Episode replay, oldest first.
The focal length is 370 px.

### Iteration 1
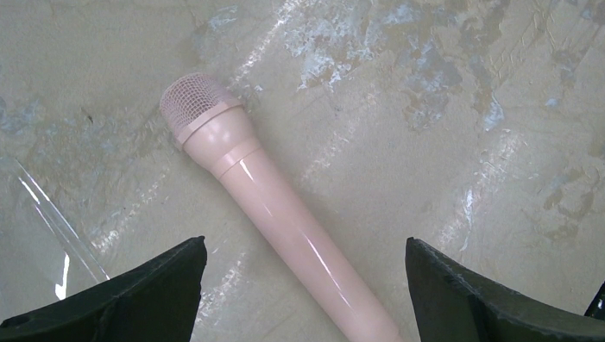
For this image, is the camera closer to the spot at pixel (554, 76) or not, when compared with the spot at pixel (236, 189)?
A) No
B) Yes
A

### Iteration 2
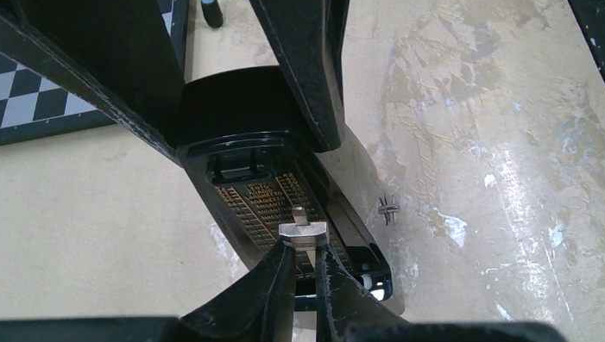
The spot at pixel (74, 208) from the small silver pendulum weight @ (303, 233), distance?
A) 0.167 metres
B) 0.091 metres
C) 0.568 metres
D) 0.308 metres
D
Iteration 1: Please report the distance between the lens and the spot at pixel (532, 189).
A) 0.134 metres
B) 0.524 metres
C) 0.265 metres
C

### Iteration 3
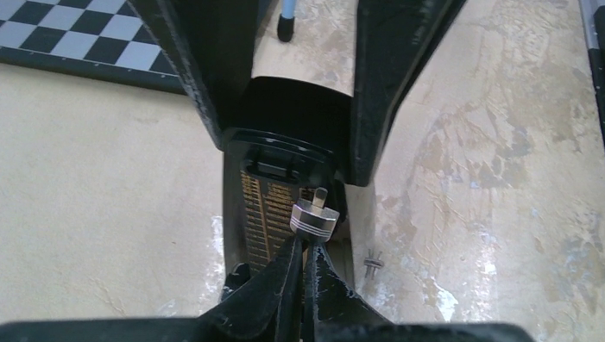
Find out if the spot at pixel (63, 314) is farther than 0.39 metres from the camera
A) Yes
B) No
B
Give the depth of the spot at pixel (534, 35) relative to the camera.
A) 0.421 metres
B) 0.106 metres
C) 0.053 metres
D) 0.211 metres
A
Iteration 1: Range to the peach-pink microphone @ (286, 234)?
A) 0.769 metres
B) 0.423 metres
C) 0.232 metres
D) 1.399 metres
C
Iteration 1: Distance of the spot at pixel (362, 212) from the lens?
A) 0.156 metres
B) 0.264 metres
B
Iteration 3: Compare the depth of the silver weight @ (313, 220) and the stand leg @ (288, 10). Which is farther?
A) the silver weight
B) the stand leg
B
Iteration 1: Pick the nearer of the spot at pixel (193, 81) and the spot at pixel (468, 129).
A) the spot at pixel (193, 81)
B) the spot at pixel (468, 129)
A
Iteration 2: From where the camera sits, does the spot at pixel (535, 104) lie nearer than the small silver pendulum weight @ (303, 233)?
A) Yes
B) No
B
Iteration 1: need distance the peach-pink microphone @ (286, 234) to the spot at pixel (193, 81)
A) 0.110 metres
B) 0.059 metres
A
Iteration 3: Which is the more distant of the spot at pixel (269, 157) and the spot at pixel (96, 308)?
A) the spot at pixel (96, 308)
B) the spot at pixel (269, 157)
A
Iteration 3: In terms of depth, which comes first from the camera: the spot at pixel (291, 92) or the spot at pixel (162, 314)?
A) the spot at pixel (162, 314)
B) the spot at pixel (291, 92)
B
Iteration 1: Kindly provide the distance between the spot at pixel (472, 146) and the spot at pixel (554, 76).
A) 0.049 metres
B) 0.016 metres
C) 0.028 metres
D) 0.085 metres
D
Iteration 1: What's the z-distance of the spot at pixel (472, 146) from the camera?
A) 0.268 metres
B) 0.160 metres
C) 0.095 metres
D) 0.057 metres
A
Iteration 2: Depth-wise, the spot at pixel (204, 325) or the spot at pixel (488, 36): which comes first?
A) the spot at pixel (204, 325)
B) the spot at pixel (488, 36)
A
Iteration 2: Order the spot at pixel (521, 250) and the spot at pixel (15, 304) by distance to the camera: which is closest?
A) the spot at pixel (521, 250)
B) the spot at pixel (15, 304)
A
